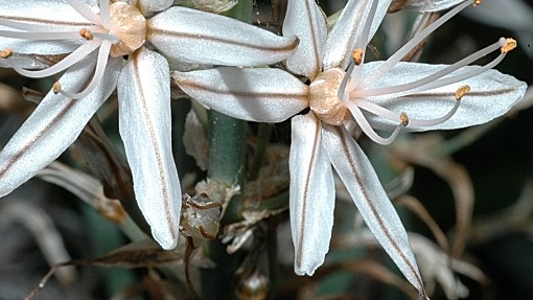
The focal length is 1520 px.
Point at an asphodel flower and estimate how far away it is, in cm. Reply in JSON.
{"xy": [89, 31], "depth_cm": 12.2}
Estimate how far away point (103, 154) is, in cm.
13.0
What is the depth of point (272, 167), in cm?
13.4
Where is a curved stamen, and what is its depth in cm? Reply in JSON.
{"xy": [443, 72], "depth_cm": 12.4}
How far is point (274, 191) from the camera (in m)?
0.130
